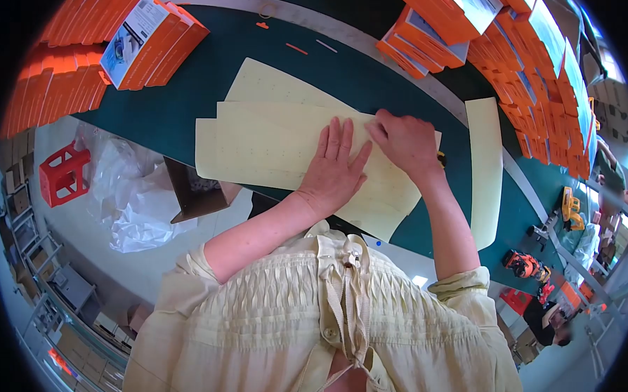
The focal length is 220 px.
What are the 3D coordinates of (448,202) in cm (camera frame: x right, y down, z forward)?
(18.6, 0.7, 25.7)

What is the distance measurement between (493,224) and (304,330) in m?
0.571

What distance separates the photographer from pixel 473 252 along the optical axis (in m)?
0.246

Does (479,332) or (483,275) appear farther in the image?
(483,275)

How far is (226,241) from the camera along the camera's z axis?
0.903ft

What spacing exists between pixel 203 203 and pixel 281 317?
900 mm

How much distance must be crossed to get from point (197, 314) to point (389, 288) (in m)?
0.176

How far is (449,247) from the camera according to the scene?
25.5cm

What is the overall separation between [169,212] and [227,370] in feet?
3.366

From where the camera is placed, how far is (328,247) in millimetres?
234

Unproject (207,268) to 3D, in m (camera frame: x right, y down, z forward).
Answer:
(-0.135, 0.089, 0.235)

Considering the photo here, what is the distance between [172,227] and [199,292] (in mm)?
1011

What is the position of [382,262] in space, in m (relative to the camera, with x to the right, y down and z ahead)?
(0.073, 0.071, 0.214)

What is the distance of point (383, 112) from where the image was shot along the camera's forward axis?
0.302 meters

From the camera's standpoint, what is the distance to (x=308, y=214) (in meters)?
0.305

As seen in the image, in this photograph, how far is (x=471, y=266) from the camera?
24.0cm

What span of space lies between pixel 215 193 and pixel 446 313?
1.019 metres

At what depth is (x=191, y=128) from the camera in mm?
328

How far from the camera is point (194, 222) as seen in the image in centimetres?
123.2
